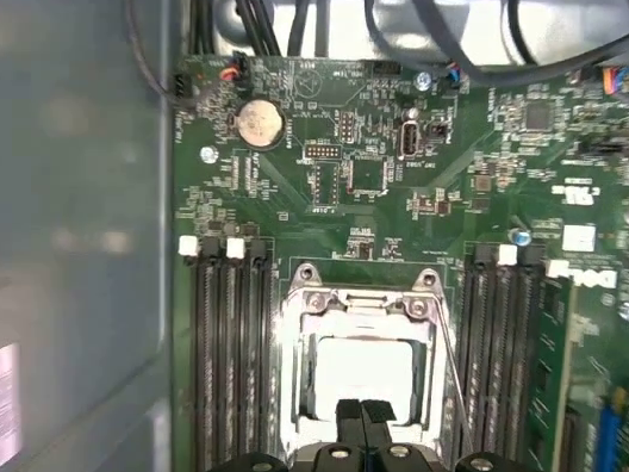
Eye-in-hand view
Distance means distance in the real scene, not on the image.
[request] distance from the spot at pixel (x=586, y=461) to the spot at pixel (x=312, y=233)?
[reply] 172 millimeters
[request] Would you say the spot at pixel (x=312, y=233) lies more than 330 millimeters from where the camera is? True or false?
[reply] false
[request] Depth reading at the spot at pixel (x=375, y=203)?
[reply] 215 millimeters
[request] Compute the depth of the spot at pixel (x=188, y=360) in camera coordinates.
[reply] 228 millimeters
[request] Give me the depth of the spot at pixel (x=533, y=81).
[reply] 198 millimeters
[request] How far apart, point to point, are the spot at pixel (x=533, y=81) and the spot at pixel (x=590, y=426)?
[reply] 162 millimeters
[request] depth of the spot at pixel (x=586, y=461)
[reply] 219 millimeters
[request] What depth does the camera see the spot at pixel (x=590, y=426) at?
[reply] 217 millimeters
